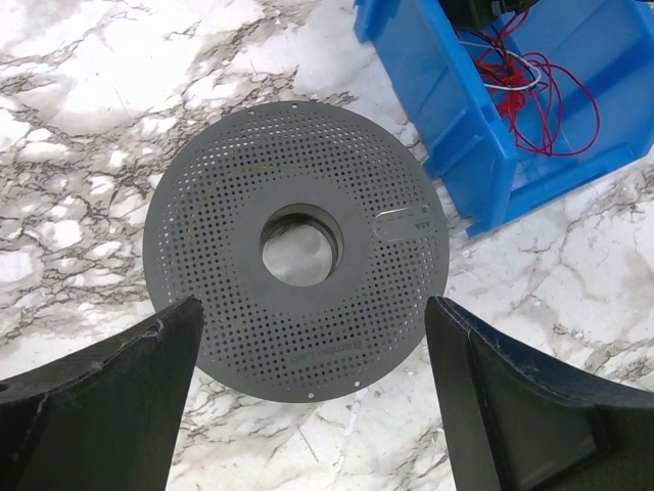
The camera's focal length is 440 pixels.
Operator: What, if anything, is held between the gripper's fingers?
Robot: Nothing appears to be held
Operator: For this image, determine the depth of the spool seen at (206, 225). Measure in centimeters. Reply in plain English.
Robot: I'd say 28.4cm.
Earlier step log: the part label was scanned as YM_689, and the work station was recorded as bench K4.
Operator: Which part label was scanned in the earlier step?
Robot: YM_689
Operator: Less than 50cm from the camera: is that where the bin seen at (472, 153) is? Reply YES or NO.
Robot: YES.
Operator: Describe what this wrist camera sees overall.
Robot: A grey round spool with many small holes and an open centre lies flat on a marble-patterned surface. A blue plastic bin with thin red wires and a black item inside sits at the upper right. Two dark gripper fingers reach in from the bottom corners.
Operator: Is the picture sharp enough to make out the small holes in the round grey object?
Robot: Yes, they are clearly visible
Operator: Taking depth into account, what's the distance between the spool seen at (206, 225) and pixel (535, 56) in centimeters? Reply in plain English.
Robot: Somewhere around 32.1cm.
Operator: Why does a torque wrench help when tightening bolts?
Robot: It lets the user tighten a bolt to a set torque, which helps avoid over-tightening or under-tightening it.
